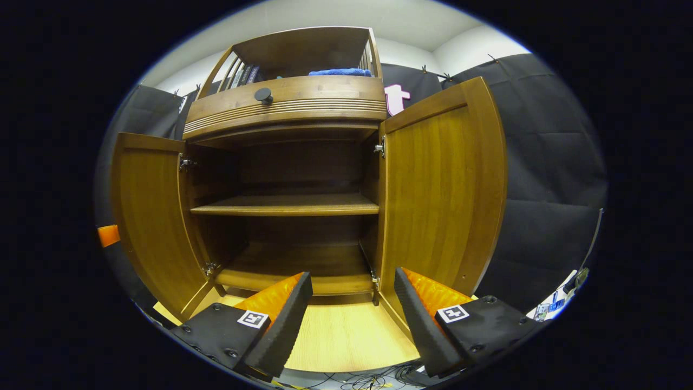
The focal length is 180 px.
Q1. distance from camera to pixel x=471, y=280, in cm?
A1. 13.8

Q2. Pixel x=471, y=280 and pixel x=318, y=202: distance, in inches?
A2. 16.6

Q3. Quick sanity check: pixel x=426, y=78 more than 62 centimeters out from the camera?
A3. yes

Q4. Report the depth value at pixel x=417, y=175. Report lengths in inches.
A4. 10.5

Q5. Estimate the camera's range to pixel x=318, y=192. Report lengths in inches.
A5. 28.8

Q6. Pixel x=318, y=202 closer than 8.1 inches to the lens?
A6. no

